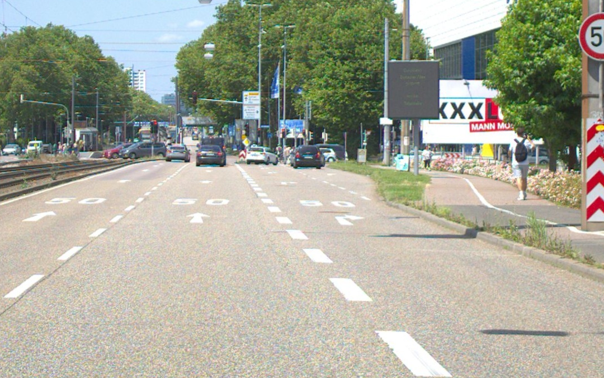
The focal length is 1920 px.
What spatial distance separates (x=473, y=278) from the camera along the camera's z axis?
73.1 feet

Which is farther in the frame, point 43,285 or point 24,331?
point 43,285

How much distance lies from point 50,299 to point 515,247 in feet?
40.3

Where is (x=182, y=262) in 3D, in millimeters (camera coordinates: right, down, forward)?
(-1528, 931, 24351)

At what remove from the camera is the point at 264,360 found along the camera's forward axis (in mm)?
13666

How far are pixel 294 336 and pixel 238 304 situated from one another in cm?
292

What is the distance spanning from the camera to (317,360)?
13684 mm

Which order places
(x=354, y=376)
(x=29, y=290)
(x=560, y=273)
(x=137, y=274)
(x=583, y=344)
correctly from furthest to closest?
1. (x=560, y=273)
2. (x=137, y=274)
3. (x=29, y=290)
4. (x=583, y=344)
5. (x=354, y=376)

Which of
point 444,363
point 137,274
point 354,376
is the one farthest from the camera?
point 137,274

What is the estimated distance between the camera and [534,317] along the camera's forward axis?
57.7ft

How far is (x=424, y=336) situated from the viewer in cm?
1558

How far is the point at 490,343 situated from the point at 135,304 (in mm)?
4155

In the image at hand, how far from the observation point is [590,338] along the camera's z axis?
622 inches

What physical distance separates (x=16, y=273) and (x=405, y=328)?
680 cm

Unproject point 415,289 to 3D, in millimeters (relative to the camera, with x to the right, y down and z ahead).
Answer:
(1209, 1063, 20456)

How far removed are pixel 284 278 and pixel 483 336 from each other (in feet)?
20.7

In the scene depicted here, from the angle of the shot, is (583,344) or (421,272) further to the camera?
(421,272)

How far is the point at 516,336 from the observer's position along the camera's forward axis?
51.5 ft

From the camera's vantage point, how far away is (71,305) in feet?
58.2

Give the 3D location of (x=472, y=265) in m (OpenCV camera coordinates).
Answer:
(2.20, 0.98, 24.81)

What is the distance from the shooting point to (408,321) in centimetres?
1679

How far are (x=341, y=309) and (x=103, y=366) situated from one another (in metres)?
4.99
